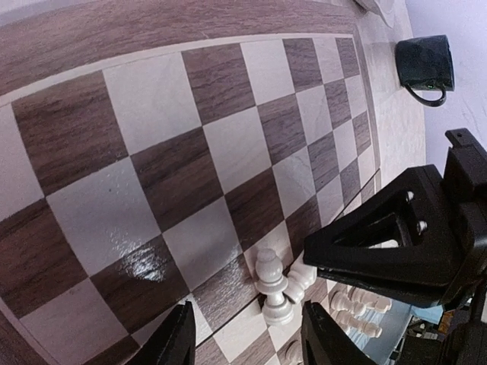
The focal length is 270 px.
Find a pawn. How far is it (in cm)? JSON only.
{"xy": [278, 312], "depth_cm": 12.7}
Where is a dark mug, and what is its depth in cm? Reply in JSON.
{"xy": [423, 58], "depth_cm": 29.7}
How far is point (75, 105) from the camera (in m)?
0.07
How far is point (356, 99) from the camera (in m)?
0.18
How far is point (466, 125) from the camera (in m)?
0.48
